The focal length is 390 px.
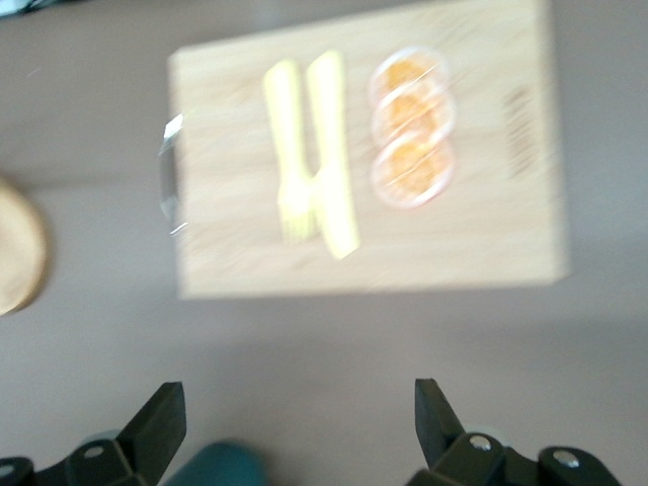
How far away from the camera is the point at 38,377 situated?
1.393 feet

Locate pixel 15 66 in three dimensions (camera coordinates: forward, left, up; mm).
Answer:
(443, 354, 203)

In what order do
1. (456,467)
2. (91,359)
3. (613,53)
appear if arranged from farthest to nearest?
(91,359) > (613,53) > (456,467)

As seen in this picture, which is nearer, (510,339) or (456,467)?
(456,467)

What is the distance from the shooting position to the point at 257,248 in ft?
1.196

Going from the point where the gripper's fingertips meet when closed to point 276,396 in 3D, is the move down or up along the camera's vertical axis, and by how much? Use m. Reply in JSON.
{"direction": "down", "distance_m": 0.083}

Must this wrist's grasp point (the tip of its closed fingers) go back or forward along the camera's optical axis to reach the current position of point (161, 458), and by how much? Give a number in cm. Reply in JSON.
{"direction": "back", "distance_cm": 3.7}

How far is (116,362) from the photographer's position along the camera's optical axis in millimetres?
403

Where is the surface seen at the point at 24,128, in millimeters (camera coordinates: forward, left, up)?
(439, 341, 132)

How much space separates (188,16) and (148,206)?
0.194 metres

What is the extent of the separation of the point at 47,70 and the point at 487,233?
494 mm

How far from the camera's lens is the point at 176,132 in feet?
1.261

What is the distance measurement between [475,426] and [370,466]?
10.1 cm

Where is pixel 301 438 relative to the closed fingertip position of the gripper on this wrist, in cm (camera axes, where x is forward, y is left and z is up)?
(20.1, 1.3, -12.2)

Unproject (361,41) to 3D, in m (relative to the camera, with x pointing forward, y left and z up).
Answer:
(0.346, -0.031, 0.181)

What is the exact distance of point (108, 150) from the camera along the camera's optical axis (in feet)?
1.342

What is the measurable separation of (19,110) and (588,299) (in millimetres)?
609

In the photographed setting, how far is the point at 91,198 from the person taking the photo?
41.4cm

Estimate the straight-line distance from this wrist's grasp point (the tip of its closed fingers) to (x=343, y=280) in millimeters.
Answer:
190

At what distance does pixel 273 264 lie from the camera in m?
0.362

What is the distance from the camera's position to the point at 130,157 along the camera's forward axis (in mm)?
402

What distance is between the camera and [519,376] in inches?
12.94

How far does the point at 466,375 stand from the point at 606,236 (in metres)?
0.162

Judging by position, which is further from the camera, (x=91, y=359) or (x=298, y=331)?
(x=91, y=359)

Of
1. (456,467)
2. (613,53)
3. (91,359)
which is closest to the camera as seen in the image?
(456,467)

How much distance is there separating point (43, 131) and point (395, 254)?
41.0 cm

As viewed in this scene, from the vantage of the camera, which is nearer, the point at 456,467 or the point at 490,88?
the point at 456,467
